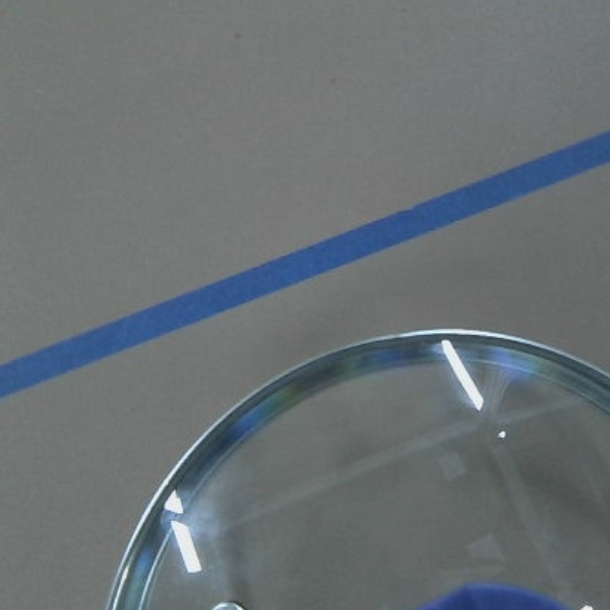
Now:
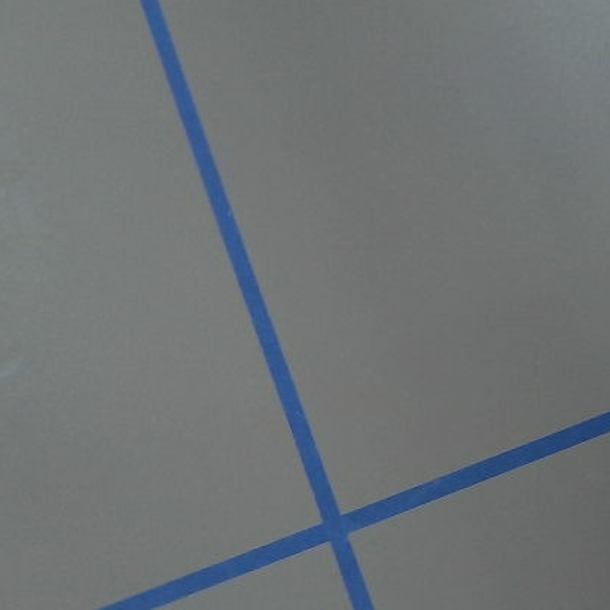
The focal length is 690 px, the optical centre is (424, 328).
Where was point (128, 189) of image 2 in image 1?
out of view
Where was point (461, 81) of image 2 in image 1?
out of view
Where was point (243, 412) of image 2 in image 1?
out of view
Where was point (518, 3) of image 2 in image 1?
out of view
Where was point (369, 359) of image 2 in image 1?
out of view
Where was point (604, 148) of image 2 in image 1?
out of view
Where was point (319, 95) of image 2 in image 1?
out of view
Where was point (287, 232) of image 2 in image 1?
out of view
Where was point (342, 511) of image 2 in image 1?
out of view
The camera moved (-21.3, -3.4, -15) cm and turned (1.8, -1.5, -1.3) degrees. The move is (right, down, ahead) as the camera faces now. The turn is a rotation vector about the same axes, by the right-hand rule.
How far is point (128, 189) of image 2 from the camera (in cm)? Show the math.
Same point in image 1: out of view, so can't triangulate
Depth by eye: about 39.4 cm
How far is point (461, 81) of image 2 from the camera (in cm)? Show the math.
Same point in image 1: out of view, so can't triangulate
Depth by eye: about 40.3 cm
